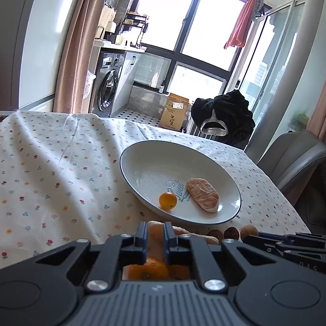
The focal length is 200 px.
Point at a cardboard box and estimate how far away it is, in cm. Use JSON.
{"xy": [175, 112], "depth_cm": 245.5}
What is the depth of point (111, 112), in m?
2.191
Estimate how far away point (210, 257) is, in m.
0.078
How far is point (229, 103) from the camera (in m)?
1.172
